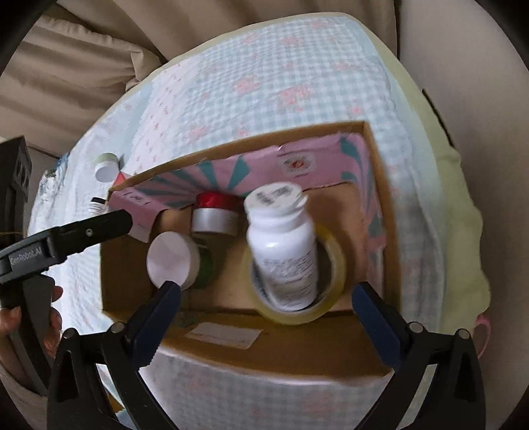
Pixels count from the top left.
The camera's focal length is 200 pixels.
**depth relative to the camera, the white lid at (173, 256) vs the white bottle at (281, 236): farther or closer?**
farther

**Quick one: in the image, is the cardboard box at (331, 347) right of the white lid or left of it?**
right

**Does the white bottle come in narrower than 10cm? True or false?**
true

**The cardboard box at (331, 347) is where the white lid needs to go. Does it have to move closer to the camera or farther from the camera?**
closer

